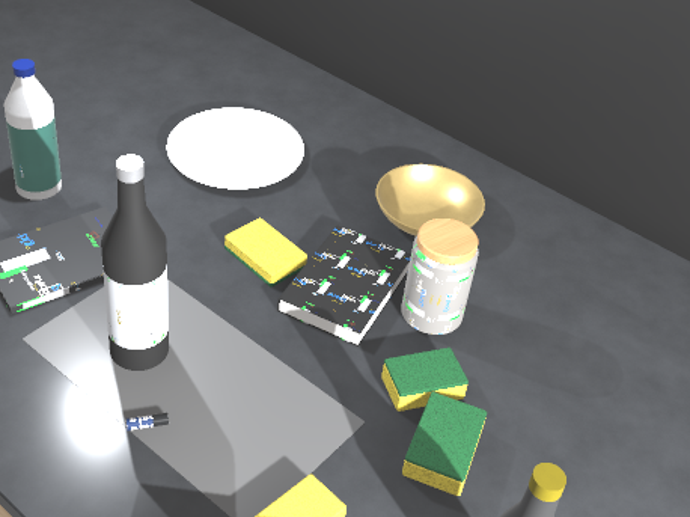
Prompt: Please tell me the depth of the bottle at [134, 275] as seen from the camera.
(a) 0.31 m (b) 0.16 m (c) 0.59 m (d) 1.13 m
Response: d

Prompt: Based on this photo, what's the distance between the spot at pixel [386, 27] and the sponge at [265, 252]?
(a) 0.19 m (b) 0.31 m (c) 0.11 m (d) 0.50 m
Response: d

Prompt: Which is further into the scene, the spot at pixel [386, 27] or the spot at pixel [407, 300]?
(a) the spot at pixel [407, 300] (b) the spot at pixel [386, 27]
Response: b

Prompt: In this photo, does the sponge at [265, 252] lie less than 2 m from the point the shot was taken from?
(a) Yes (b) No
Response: a

